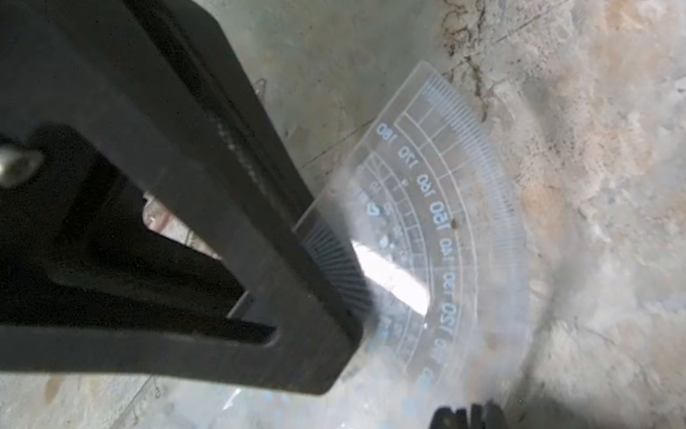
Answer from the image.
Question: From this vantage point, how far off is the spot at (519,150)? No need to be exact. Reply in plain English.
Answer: The distance between the lens and the spot at (519,150) is 10 cm.

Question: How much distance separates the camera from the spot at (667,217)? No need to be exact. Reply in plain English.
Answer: The spot at (667,217) appears at a camera distance of 8 cm.

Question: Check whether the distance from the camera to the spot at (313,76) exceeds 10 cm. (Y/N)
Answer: Y

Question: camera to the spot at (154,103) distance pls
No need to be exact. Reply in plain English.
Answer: The range from the camera to the spot at (154,103) is 8 cm.

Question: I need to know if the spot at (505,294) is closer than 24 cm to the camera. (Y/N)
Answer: Y

